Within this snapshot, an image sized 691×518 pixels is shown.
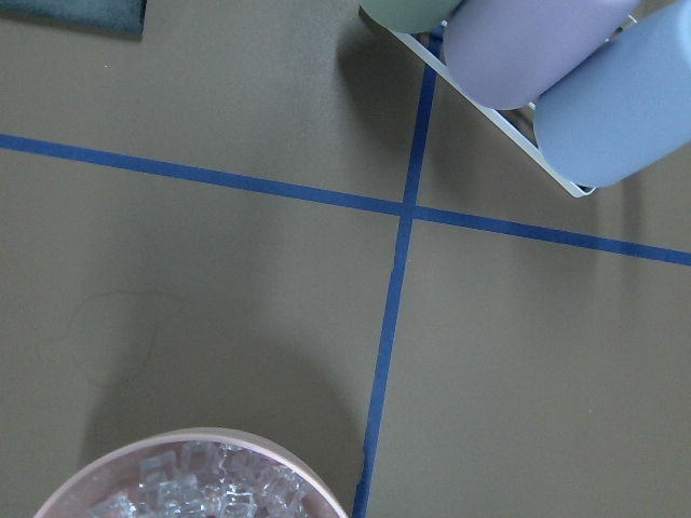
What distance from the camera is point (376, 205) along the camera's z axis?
0.375 meters

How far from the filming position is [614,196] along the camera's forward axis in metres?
0.386

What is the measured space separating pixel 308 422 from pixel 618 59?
11.84 inches

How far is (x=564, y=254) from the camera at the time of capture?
38.3cm

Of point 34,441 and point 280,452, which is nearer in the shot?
point 280,452

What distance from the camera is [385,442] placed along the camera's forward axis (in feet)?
1.219

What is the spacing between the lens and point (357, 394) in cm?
37.0

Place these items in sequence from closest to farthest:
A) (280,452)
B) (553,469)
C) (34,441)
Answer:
(280,452)
(34,441)
(553,469)

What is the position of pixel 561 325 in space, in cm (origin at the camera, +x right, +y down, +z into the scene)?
(16.5, 5.2, 38.2)

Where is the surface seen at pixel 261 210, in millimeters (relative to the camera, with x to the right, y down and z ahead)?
(-63, -34, 369)

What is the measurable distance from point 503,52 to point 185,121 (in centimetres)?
22.5

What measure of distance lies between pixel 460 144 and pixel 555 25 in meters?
0.137

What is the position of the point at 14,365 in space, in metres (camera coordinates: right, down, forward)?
(-0.237, 0.077, 0.355)

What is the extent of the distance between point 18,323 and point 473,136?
0.360 metres

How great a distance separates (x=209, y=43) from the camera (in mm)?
369

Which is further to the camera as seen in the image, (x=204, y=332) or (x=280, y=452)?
(x=204, y=332)

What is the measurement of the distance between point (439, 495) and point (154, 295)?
258mm

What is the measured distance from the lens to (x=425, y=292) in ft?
1.232

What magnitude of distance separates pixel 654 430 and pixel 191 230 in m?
0.385

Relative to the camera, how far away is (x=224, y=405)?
1.193 feet

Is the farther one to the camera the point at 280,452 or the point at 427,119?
the point at 427,119

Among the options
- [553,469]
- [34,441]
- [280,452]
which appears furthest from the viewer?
[553,469]

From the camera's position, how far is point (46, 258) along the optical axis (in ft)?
1.176
